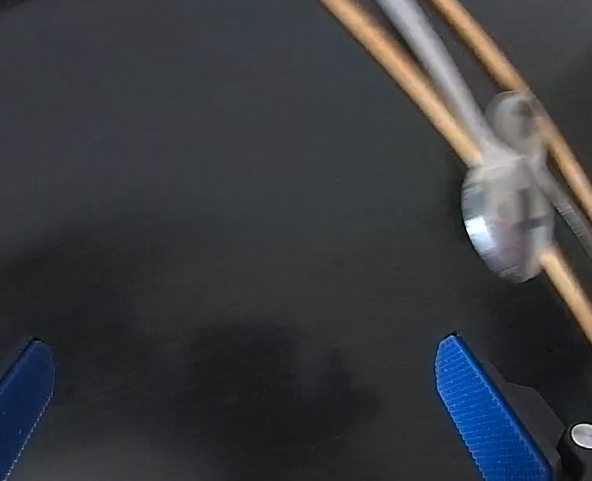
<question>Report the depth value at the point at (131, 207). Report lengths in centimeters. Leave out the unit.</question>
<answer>19.4</answer>
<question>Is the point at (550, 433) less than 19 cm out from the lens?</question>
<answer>yes</answer>
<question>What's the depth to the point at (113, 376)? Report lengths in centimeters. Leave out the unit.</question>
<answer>18.0</answer>
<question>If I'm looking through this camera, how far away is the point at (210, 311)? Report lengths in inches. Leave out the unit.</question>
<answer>7.5</answer>
